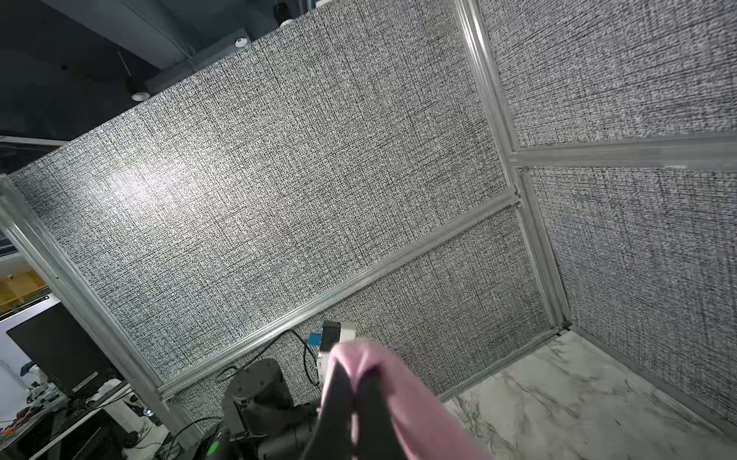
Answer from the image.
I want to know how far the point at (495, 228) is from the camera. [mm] 693 mm
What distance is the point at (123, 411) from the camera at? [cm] 106.5 cm
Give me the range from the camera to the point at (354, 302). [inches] 26.8 in
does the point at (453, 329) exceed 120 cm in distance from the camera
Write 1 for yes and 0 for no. 0
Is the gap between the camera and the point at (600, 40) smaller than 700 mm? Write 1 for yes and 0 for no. 1
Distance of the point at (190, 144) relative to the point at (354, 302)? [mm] 514 mm
